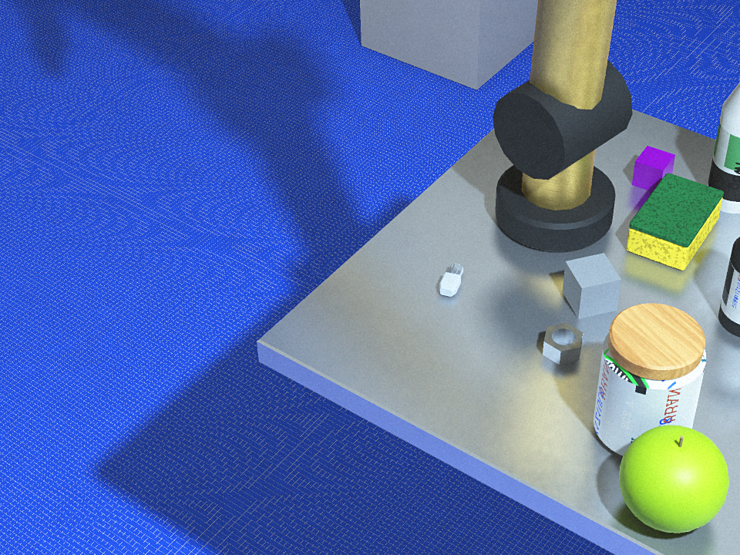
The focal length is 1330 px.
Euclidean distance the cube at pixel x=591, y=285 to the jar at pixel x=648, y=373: 18 cm
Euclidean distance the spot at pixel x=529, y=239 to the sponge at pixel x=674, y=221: 14 cm
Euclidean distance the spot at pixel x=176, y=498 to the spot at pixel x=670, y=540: 102 cm
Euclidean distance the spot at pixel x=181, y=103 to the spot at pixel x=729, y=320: 165 cm
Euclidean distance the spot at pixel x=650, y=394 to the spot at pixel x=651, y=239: 26 cm
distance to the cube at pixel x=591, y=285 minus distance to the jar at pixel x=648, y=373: 17 cm
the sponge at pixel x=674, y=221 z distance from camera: 125 cm
